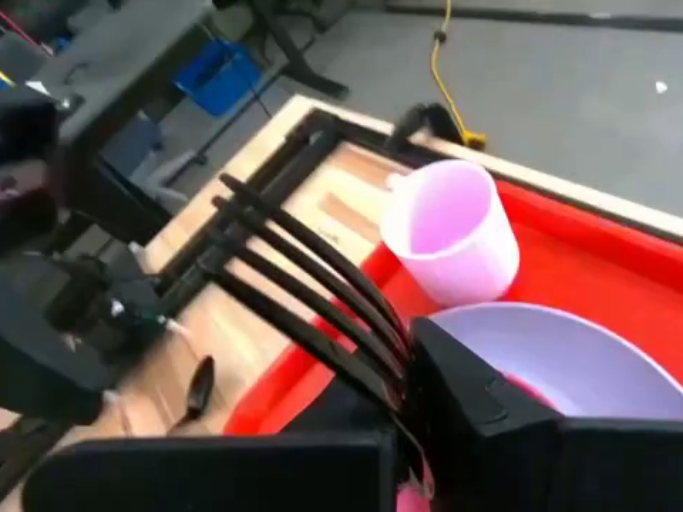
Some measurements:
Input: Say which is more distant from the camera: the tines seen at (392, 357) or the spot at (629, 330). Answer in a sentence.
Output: The spot at (629, 330) is more distant.
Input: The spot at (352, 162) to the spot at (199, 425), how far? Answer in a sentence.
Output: My estimate is 33.9 centimeters.
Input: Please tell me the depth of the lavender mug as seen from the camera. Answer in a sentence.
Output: It's 38.6 centimeters away.
